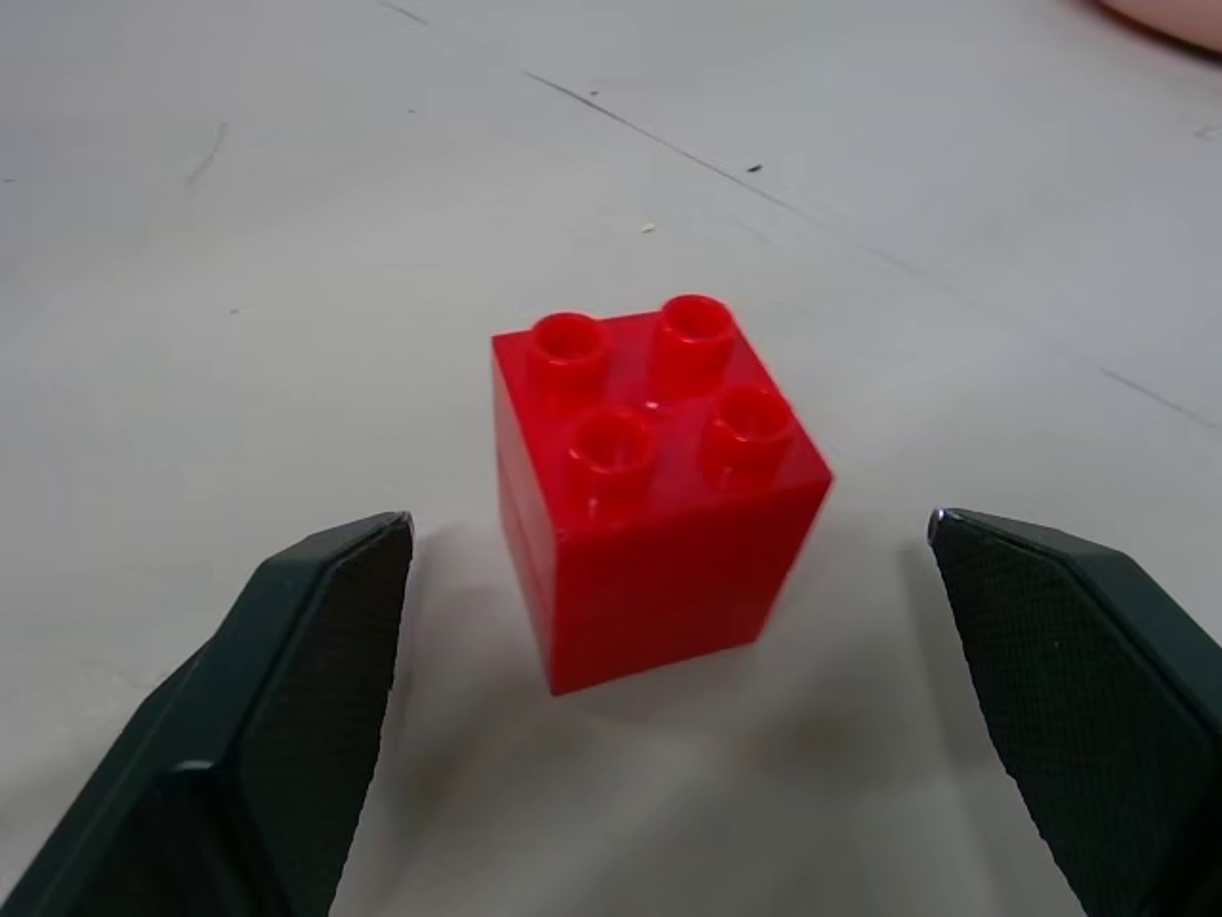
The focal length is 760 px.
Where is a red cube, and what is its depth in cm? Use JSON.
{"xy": [653, 480], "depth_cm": 7.7}
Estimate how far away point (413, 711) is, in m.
0.093
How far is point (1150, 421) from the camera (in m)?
0.134
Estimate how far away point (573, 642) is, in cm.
8.6
